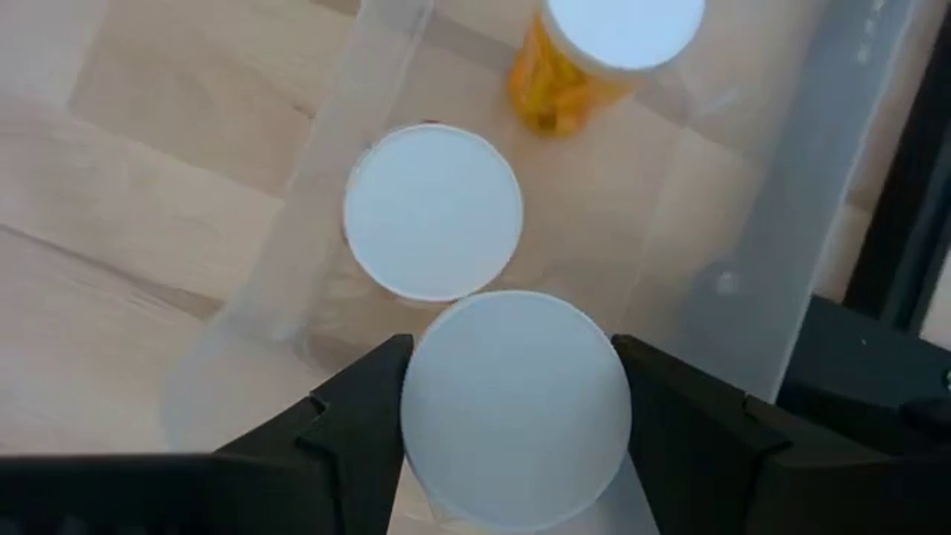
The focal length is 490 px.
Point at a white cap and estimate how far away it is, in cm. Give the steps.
Location: (516, 407)
Edge pixels: (401, 410), (630, 410)
Size in pixels = 630 - 401 = 229 px
True size ≈ 4.1 cm
Distance = focal length × true size / size in pixels = 490 × 4.1 / 229 = 8.8 cm
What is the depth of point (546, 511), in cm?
8.3
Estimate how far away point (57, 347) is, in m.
0.176
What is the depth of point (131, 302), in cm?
17.8
